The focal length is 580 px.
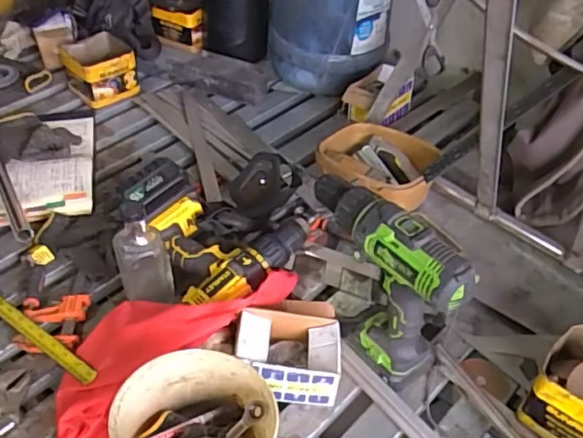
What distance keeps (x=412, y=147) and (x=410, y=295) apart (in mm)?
401

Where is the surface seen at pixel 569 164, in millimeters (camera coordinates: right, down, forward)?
(404, -77, 861)

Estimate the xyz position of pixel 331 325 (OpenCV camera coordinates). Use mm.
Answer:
(50, 134, 712)

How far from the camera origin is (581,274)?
0.86 m

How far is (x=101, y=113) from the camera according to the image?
3.805ft

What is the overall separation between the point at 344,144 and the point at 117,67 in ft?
1.56

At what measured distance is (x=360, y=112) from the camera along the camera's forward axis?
1.12 m

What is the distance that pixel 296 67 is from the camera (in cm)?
119.0

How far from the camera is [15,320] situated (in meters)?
0.77

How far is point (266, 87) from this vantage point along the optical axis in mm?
1231

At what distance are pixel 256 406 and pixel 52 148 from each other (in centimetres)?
65.2

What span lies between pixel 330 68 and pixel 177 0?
390 mm

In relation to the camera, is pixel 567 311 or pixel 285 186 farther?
pixel 285 186

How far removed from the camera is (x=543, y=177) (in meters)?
0.91

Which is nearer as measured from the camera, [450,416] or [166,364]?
[166,364]

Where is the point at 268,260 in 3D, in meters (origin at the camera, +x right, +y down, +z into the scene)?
(-0.032, 0.059, 0.794)

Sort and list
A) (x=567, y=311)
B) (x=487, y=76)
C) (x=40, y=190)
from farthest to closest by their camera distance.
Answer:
(x=40, y=190) > (x=567, y=311) > (x=487, y=76)

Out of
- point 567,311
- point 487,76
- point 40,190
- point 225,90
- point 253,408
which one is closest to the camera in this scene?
point 253,408

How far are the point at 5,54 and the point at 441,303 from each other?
45.19 inches

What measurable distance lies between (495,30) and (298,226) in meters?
0.35

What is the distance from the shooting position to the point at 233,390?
0.65 m

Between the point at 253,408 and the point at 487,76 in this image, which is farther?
the point at 487,76

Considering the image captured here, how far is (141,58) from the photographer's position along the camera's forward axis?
123.1cm
